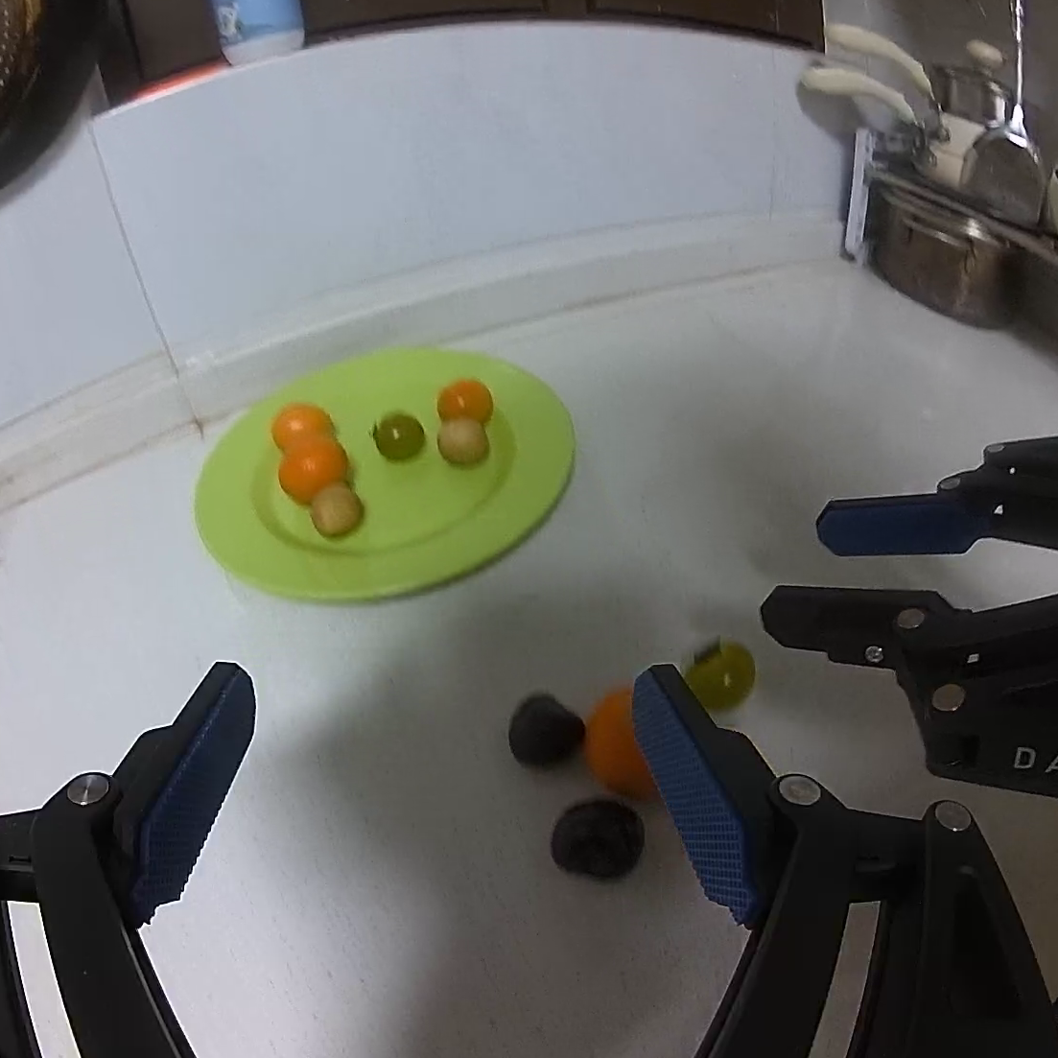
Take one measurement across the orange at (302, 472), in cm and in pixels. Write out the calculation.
Real size ≈ 3.8 cm
Edges: (281, 487), (340, 447)
Size in the image = sqrt((340 - 281)^2 + (487 - 447)^2) = 71 px
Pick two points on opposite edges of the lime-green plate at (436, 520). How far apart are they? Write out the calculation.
Real size ≈ 21.3 cm
Edges: (197, 527), (571, 422)
Size in the image = sqrt((571 - 197)^2 + (527 - 422)^2) = 388 px
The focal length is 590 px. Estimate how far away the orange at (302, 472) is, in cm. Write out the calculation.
Distance from the camera = focal length * real size / size in the image = 590 * 3.8 / 71 = 31.6 cm
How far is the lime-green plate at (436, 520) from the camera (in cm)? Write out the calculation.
Distance from the camera = focal length * real size / size in the image = 590 * 21.3 / 388 = 32.4 cm
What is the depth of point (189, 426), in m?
0.413
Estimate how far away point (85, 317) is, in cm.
34.5
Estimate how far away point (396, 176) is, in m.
0.366
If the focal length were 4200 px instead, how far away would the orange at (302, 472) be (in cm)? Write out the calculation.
Distance from the camera = focal length * real size / size in the image = 4200 * 3.8 / 71 = 224.8 cm
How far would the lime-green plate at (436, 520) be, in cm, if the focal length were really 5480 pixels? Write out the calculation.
Distance from the camera = focal length * real size / size in the image = 5480 * 21.3 / 388 = 300.8 cm
